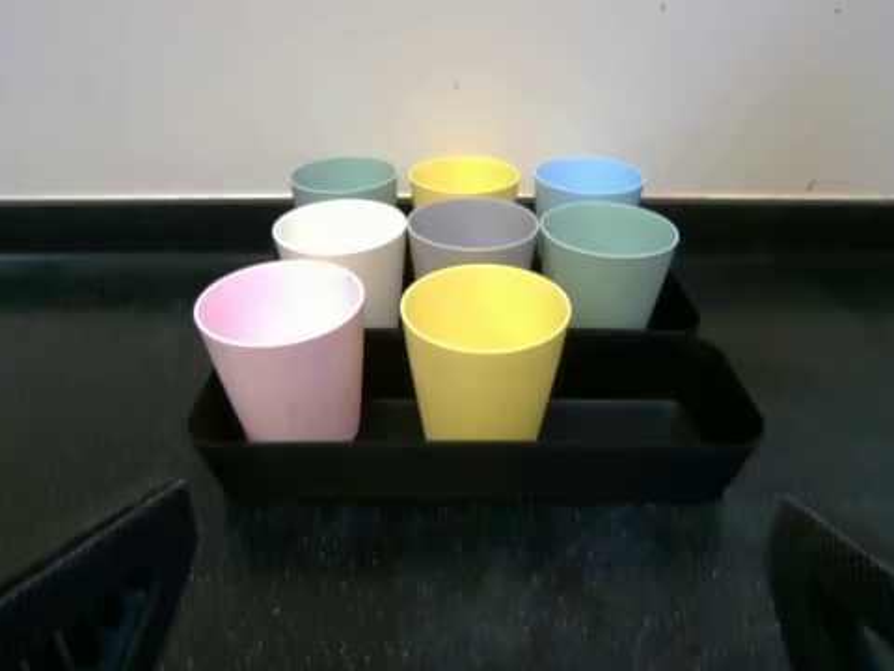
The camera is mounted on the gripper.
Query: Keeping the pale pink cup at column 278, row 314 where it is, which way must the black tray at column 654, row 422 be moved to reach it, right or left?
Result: left
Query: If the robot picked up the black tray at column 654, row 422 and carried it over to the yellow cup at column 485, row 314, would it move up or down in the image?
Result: up
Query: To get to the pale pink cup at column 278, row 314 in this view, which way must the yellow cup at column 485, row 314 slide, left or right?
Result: left
